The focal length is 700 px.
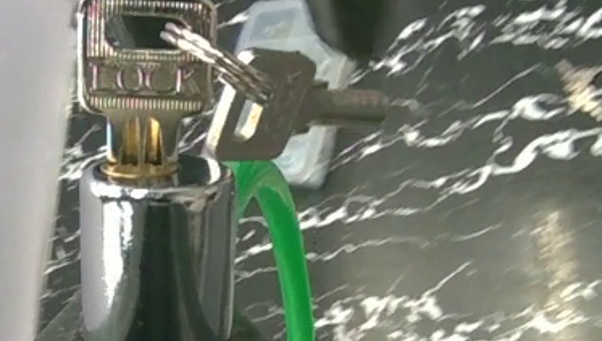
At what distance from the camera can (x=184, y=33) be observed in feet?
0.306

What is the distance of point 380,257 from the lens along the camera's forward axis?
2.112 feet

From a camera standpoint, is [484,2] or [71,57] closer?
[484,2]

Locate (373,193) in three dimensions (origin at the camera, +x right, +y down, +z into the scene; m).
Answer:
(0.064, 0.022, 0.673)

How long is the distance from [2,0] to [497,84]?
683 millimetres

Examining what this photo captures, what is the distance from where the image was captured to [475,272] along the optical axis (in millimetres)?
597

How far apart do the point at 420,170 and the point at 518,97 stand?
3.91 inches

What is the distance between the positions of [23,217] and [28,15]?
31.0 cm

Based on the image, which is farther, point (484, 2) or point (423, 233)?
point (484, 2)

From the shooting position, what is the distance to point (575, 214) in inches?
22.73

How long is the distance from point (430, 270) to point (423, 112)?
15.2cm

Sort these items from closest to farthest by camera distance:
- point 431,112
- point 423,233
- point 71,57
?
point 423,233 → point 431,112 → point 71,57

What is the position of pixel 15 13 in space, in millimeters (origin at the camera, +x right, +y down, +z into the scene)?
(-412, -228, 970)

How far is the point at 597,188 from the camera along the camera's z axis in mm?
577

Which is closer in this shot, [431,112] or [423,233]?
[423,233]

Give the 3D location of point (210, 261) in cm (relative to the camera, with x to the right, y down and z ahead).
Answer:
(-1.2, 1.2, 9.4)

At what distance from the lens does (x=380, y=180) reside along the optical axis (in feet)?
2.219

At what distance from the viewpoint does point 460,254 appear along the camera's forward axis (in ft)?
1.995

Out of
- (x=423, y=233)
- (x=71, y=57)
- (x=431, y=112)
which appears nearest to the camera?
(x=423, y=233)

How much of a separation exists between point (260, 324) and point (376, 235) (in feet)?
0.462

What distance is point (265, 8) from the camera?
791 millimetres

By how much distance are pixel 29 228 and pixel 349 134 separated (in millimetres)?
466

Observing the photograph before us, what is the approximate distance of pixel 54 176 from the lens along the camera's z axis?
94.5 centimetres
